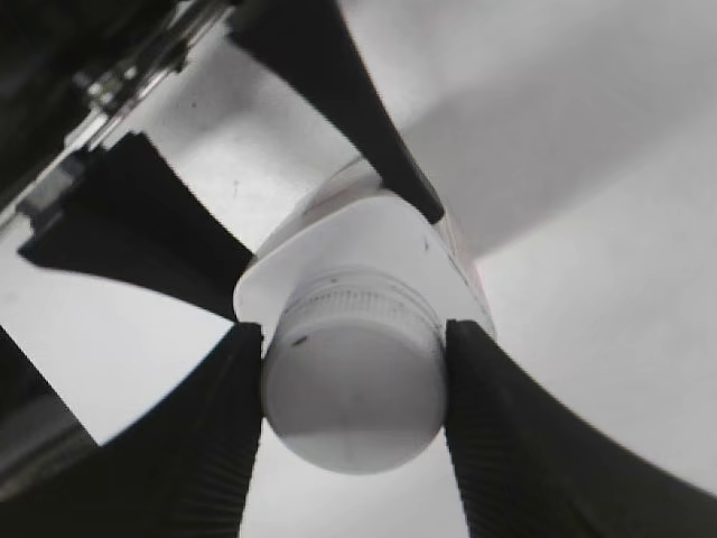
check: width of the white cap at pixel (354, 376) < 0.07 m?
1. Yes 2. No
1
